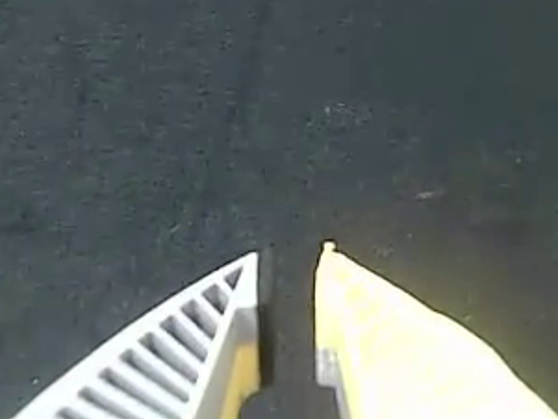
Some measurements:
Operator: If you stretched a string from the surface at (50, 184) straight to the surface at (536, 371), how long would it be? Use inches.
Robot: ~5.9 in
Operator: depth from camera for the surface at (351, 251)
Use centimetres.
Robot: It's roughly 24.3 cm from the lens.
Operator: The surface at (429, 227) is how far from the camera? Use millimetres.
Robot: Around 247 mm.
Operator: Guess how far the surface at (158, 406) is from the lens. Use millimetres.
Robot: About 105 mm.
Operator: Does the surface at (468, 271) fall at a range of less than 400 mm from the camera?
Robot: yes
